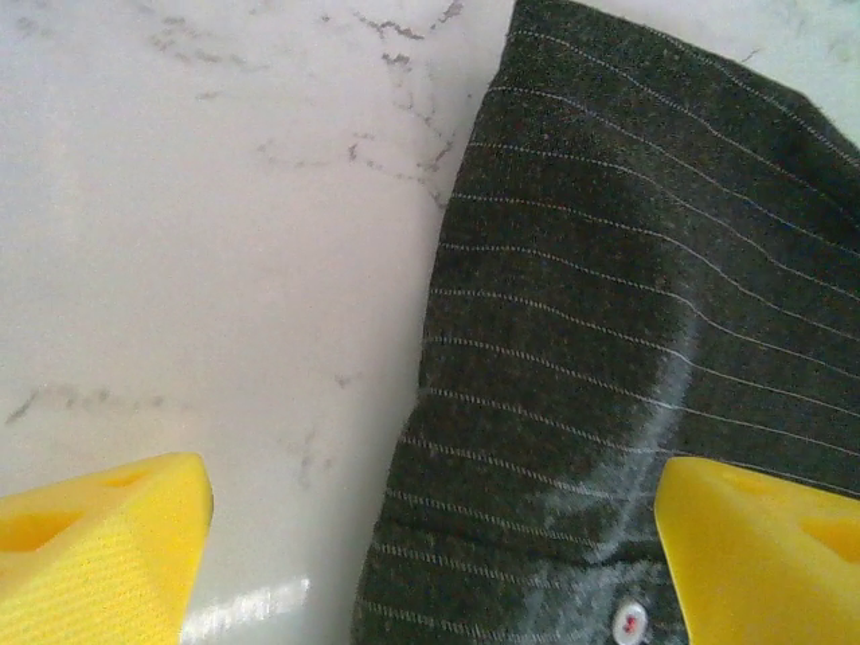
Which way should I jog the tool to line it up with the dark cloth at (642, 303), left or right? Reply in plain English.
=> That's right.
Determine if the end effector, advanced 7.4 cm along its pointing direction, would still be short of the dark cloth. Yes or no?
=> no
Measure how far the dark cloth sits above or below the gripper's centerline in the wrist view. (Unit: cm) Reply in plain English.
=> Jog 1.4 cm up.
